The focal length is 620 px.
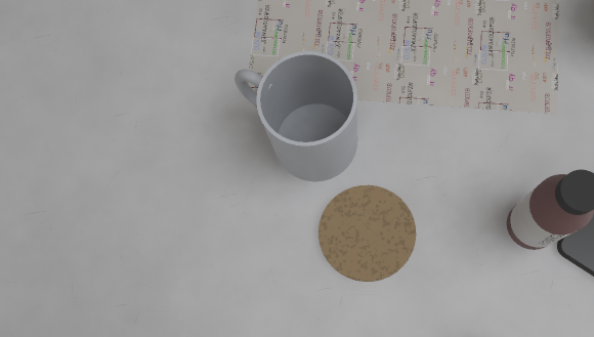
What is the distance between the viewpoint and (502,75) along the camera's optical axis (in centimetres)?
59.0

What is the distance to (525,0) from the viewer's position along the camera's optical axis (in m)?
0.608

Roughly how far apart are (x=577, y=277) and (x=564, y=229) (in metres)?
0.103

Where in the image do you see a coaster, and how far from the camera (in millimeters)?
(367, 233), 557 millimeters

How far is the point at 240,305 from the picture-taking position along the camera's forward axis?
554 millimetres

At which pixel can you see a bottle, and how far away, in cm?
(555, 209), 44.3 cm

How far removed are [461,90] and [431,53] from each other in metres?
0.047

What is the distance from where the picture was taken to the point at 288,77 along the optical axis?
0.527 metres

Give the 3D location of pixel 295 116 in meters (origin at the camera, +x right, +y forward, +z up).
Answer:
(-0.001, 0.594, 0.050)

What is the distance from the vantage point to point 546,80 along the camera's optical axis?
584 millimetres

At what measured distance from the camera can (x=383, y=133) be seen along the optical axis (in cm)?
58.5

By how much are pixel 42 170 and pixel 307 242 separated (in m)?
0.269

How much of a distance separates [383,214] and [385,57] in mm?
157

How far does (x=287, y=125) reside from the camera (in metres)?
0.593

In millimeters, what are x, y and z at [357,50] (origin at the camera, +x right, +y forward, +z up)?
(60, 611, 115)

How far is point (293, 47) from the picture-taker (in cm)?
61.9
